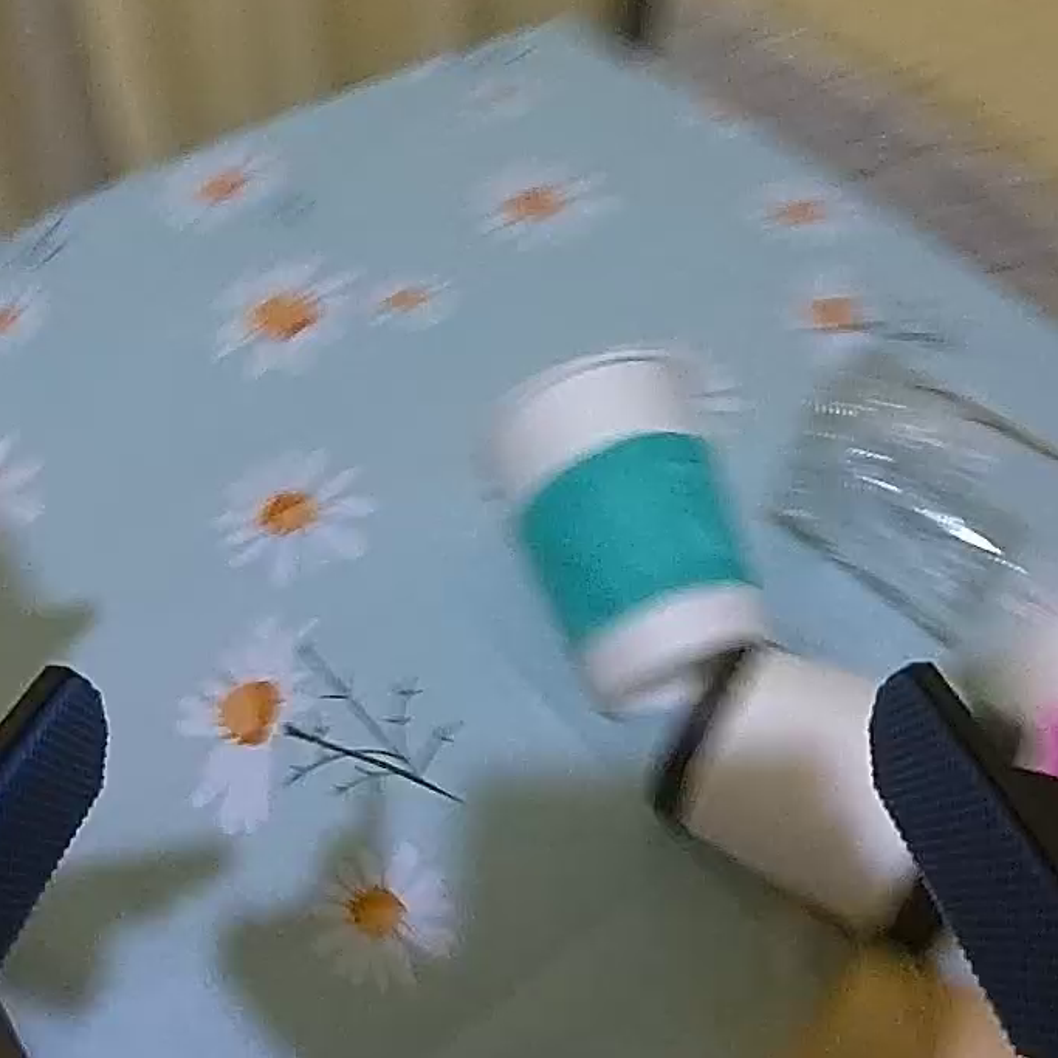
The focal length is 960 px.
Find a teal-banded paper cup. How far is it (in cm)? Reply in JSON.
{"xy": [608, 482], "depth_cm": 26.1}
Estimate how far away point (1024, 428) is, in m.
0.353
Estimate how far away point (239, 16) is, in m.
0.891
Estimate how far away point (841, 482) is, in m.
0.281
